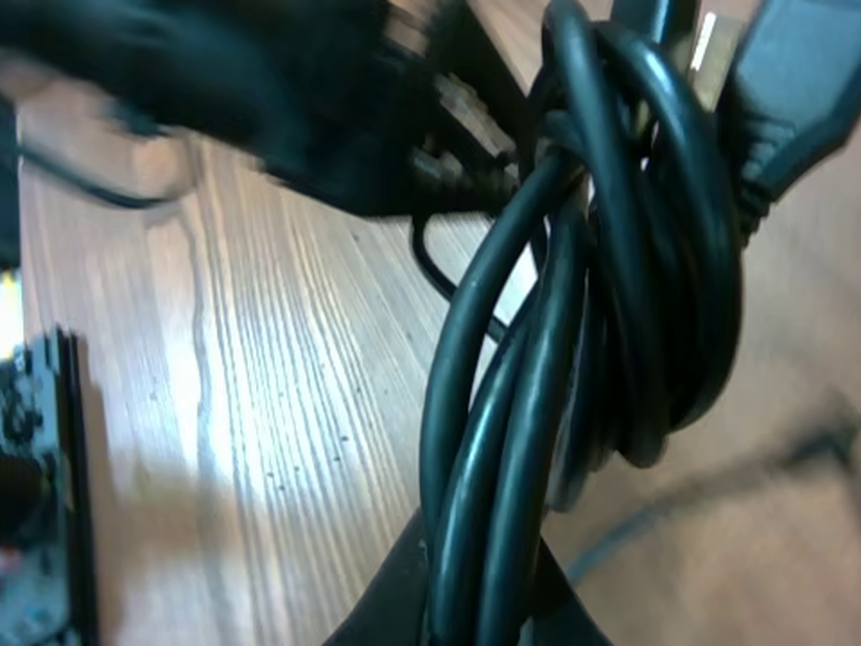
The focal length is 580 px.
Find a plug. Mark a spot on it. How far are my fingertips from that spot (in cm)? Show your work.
Where the fingertips would meet: at (475, 535), depth: about 9.5 cm
Plug: at (818, 47), depth: about 8.5 cm
Forward = object depth - fingertip depth = 8.5 - 9.5 = -1.0 cm
Right of the fingertips: about 5.1 cm
Down from the fingertips: about -7.5 cm
Distance = sqrt(forward^2 + right^2 + down^2) = sqrt((-1.0)^2 + 5.1^2 + (-7.5)^2) = 9.1 cm
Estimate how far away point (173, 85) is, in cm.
15.8
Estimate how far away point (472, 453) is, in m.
0.068
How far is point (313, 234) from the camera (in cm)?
46.4
